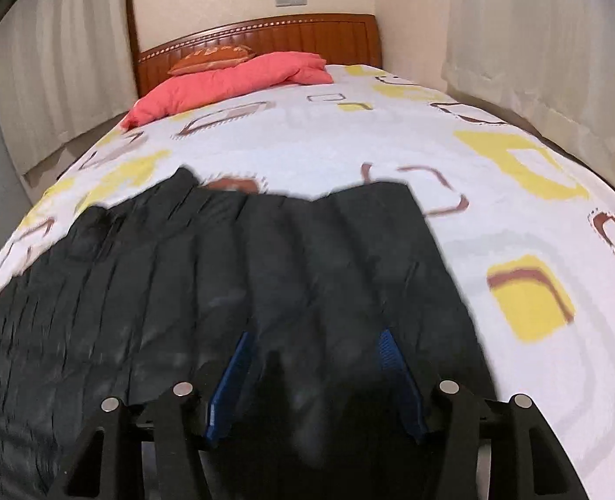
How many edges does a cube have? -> Twelve
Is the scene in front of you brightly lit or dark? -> Brightly lit
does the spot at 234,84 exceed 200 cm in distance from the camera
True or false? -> false
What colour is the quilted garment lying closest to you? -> Black
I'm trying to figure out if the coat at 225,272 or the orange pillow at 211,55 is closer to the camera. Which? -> the coat
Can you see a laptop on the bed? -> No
